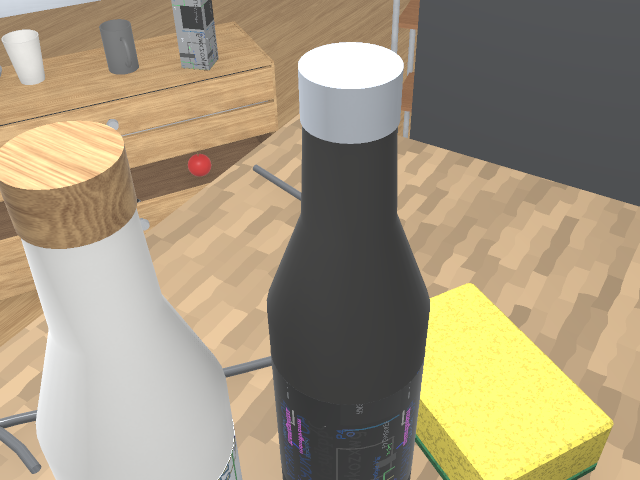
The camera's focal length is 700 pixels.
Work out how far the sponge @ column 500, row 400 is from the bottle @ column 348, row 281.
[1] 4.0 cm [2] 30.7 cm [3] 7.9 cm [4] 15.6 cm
[4] 15.6 cm

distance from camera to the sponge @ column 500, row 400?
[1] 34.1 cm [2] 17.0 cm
[1] 34.1 cm

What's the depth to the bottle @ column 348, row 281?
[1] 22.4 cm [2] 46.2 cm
[1] 22.4 cm

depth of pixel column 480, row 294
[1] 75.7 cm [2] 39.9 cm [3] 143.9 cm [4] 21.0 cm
[2] 39.9 cm

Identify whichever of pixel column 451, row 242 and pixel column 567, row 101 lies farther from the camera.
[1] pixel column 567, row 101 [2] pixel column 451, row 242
[1] pixel column 567, row 101

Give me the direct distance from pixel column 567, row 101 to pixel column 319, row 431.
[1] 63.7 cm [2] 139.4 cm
[1] 63.7 cm

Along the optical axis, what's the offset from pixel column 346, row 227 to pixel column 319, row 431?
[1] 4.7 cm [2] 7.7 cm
[1] 4.7 cm

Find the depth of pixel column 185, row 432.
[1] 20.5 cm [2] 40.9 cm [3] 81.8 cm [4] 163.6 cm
[1] 20.5 cm

